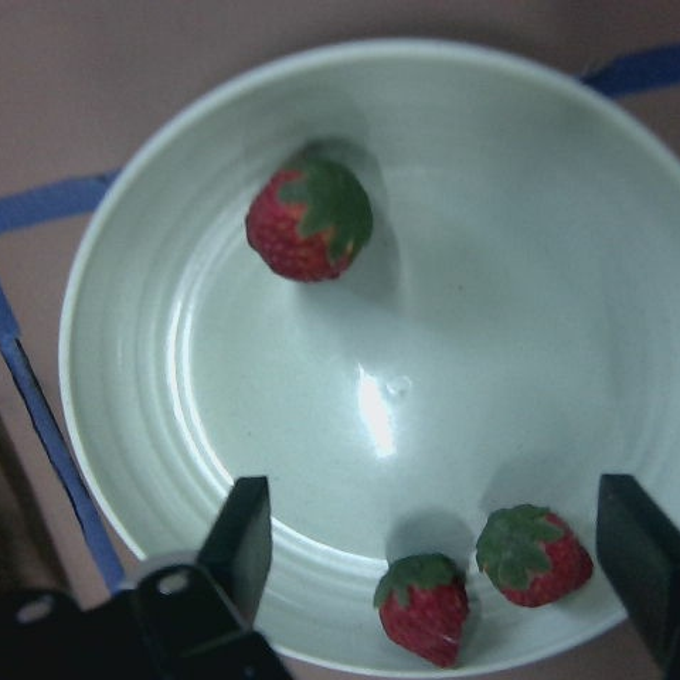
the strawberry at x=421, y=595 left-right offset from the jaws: 1 mm to the left
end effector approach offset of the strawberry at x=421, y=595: 45 mm
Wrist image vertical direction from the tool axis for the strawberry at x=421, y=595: down
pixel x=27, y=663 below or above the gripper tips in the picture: below
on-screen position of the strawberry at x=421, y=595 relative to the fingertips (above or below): below
